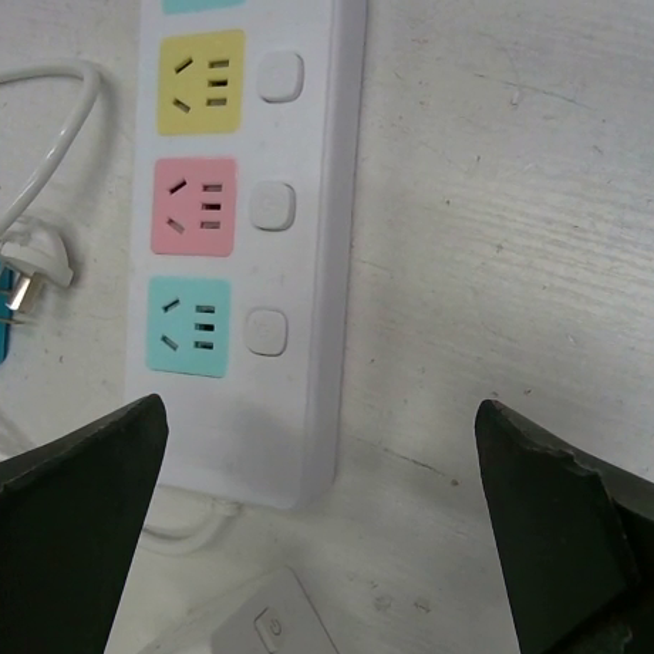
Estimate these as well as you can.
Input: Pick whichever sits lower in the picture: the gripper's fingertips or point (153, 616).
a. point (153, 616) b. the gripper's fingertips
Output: a
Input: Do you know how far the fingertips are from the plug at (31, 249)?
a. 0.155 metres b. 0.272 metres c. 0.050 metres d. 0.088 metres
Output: a
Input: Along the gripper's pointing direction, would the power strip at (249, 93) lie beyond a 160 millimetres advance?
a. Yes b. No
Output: b
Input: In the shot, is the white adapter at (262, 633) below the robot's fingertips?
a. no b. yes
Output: b
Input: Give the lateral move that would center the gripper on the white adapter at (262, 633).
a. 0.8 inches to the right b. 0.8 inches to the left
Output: b
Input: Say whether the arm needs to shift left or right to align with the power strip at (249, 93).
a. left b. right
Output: a
